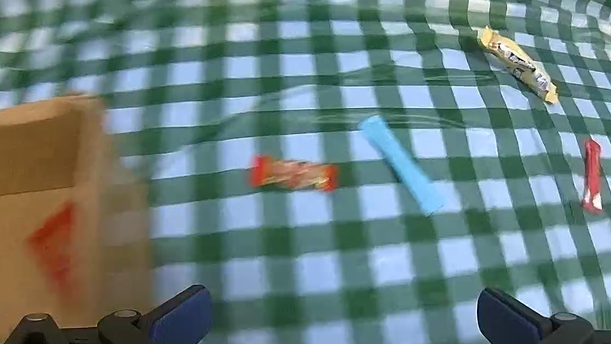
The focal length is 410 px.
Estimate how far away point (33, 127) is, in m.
0.212
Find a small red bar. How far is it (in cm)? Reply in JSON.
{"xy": [591, 175], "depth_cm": 39.1}
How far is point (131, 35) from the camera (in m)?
0.397
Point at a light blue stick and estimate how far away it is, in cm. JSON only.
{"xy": [402, 163], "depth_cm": 36.9}
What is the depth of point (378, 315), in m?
0.304
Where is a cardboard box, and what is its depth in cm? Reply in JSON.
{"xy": [15, 159], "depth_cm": 23.4}
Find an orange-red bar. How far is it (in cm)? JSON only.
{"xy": [294, 173], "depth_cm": 35.1}
